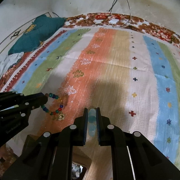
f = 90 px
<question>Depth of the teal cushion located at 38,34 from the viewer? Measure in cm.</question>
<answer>49.2cm</answer>
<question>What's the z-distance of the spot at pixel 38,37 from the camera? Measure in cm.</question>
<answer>48.6cm</answer>
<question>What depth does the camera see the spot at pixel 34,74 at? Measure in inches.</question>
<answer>13.1in</answer>
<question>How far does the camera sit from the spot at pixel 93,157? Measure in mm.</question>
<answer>153mm</answer>
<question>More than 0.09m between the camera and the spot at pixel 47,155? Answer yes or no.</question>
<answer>no</answer>
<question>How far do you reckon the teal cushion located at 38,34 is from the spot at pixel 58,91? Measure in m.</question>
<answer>0.609m</answer>
